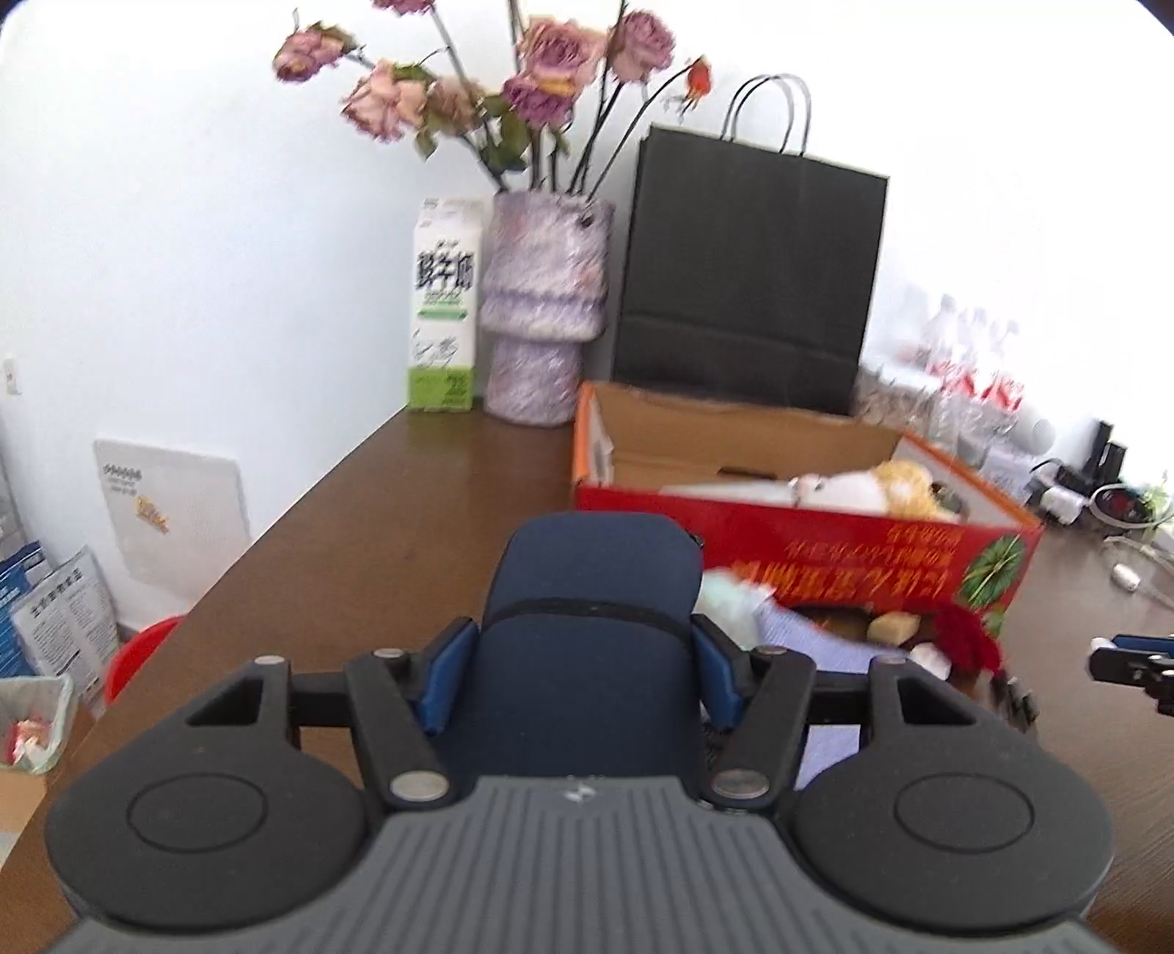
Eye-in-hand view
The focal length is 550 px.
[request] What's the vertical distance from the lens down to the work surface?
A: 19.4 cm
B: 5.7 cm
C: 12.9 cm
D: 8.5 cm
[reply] A
